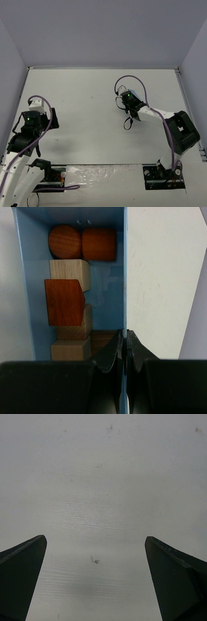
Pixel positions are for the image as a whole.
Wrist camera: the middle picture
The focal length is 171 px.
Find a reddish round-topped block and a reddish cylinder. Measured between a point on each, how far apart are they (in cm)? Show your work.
Reddish round-topped block: pixel (64, 241), depth ≈ 15.7 cm
Reddish cylinder: pixel (99, 244), depth ≈ 16.3 cm
Difference in the image plane ≈ 3.2 cm
Depth difference = 16.3 - 15.7 = 0.6 cm
Total distance = sqrt(difference in the image plane^2 + depth difference^2) = sqrt(3.2^2 + 0.6^2) = 3.3 cm
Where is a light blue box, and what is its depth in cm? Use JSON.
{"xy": [104, 289], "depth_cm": 18.8}
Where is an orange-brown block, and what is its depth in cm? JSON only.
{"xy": [64, 302], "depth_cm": 15.4}
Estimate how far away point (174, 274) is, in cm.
35.9
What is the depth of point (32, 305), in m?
0.14
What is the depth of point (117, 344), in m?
0.11
